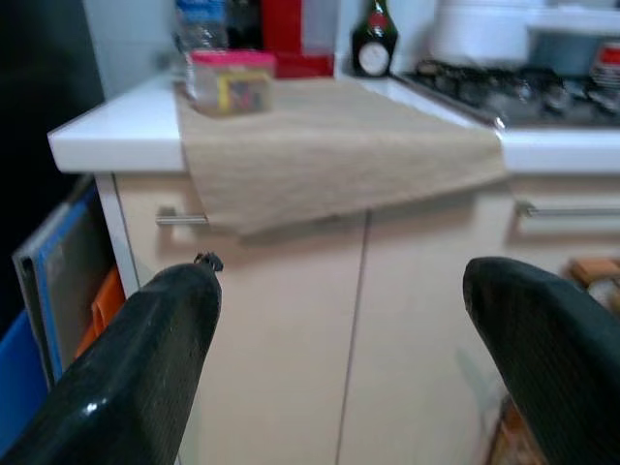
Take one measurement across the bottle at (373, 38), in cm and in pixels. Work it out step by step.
Real size ≈ 9.4 cm
Opposite edges: (352, 38), (397, 38)
Size in the image = 397 - 352 = 45 px
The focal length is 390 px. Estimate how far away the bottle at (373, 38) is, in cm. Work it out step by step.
Depth = focal length × real size / size in the image = 390 × 9.4 / 45 = 81.5 cm
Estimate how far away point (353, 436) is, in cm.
73.2
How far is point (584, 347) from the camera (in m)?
0.061
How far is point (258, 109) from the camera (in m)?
0.484
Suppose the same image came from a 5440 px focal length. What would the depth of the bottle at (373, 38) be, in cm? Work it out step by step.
Depth = focal length × real size / size in the image = 5440 × 9.4 / 45 = 1136.4 cm
